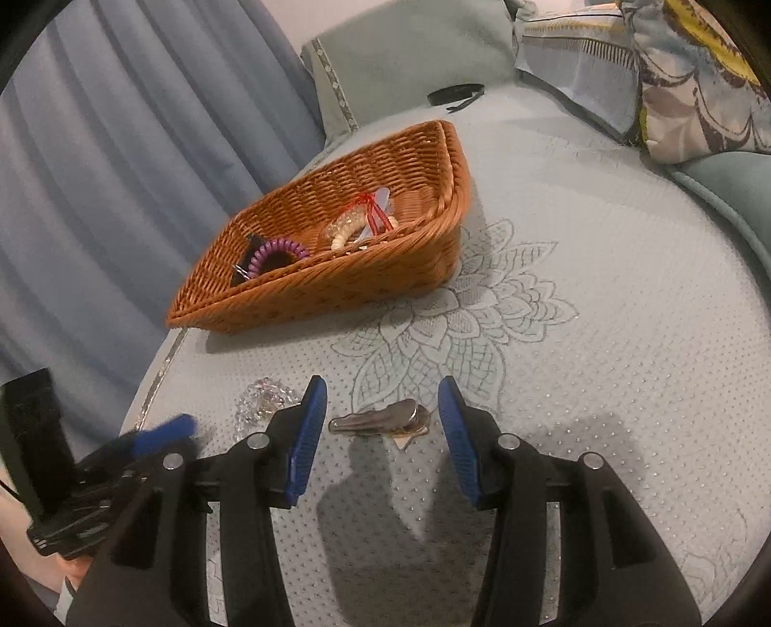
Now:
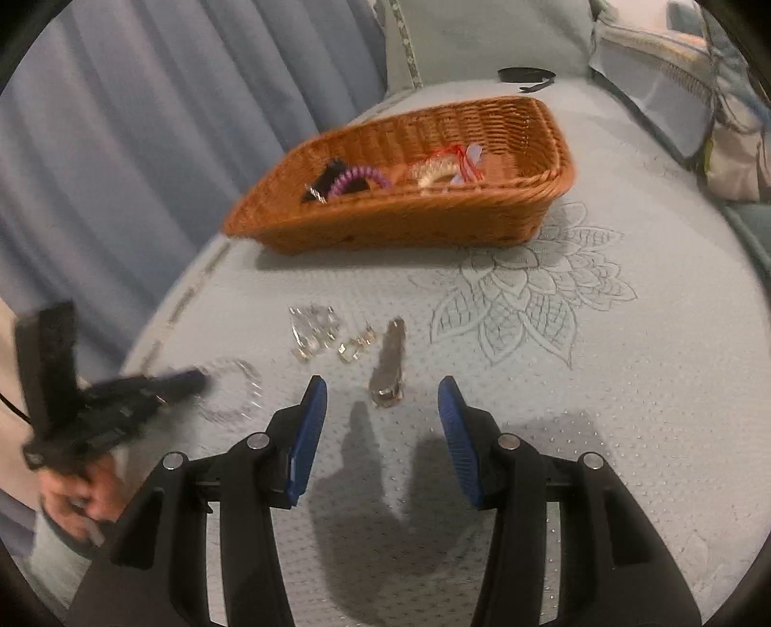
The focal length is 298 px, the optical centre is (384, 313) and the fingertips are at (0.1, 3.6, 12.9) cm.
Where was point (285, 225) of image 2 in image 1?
[217, 310]
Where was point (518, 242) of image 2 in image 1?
[436, 285]
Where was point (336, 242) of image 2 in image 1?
[264, 320]
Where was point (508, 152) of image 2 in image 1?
[426, 184]
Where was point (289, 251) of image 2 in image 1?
[228, 333]
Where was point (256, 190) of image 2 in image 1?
[194, 275]
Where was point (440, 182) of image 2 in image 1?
[352, 238]
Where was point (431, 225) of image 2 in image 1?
[342, 288]
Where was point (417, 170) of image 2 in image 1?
[329, 230]
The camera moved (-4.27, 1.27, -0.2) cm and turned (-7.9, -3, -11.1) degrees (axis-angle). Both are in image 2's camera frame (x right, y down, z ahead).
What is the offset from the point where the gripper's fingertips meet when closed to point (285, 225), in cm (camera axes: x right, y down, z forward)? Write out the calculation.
Same point in image 1: (217, 310)
Lens distortion: too large to triangulate
Depth by eye ≈ 19.4 cm
Right of the camera ≈ -6.9 cm
Down from the camera ≈ -6.2 cm
Offset = (right, down, depth) − fingertips = (-6.9, -6.2, 19.4) − (0.1, 3.6, 12.9) = (-7.0, -9.8, 6.5) cm
Would the fingertips close on that exact spot? no
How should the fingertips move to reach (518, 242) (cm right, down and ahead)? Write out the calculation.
Same point in image 1: (436, 285)
Lens distortion: too large to triangulate
Depth by eye ≈ 18.0 cm
Right of the camera ≈ 8.9 cm
Down from the camera ≈ -4.7 cm
Offset = (right, down, depth) − fingertips = (8.9, -4.7, 18.0) − (0.1, 3.6, 12.9) = (8.8, -8.3, 5.1) cm
Would the fingertips close on that exact spot? no
